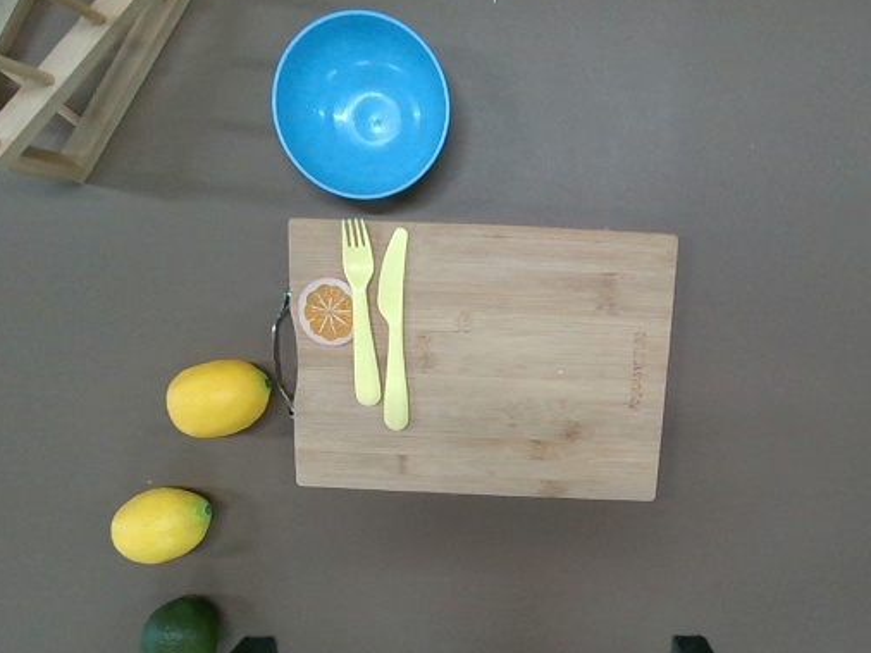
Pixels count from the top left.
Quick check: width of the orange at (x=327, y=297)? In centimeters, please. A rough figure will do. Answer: 5 cm
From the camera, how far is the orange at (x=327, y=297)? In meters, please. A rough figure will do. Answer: 0.57 m
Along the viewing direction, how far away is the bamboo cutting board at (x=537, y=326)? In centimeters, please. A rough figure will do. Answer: 58 cm
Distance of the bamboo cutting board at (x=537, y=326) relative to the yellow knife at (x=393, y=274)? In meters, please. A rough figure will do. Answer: 0.13 m
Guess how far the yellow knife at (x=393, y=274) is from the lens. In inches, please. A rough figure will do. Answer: 22 in
